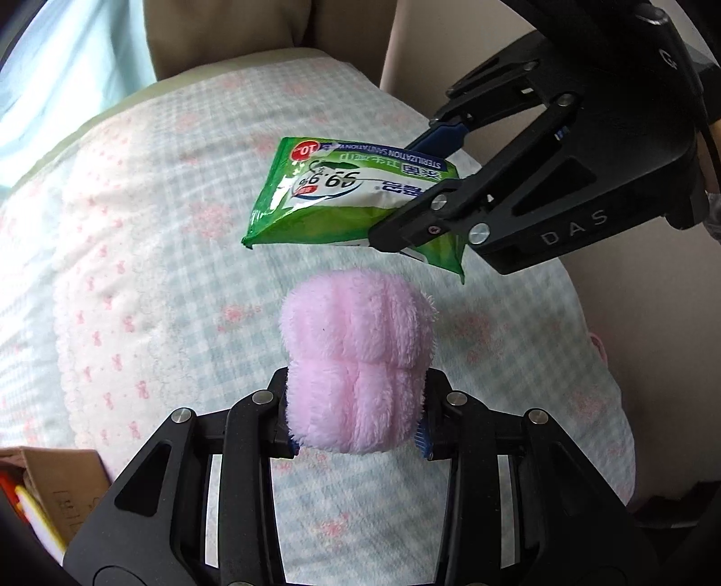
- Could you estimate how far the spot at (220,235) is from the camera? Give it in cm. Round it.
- The camera is separated from the spot at (220,235) by 22 cm.
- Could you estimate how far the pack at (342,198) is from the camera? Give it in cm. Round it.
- The camera is separated from the pack at (342,198) by 13 cm.
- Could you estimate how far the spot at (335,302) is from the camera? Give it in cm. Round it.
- The camera is separated from the spot at (335,302) by 9 cm.
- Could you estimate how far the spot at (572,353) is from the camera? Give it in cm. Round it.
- The camera is separated from the spot at (572,353) by 21 cm.
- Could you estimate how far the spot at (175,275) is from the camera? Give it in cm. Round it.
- The camera is separated from the spot at (175,275) by 20 cm.
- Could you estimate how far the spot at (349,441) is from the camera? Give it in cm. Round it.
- The camera is separated from the spot at (349,441) by 7 cm.
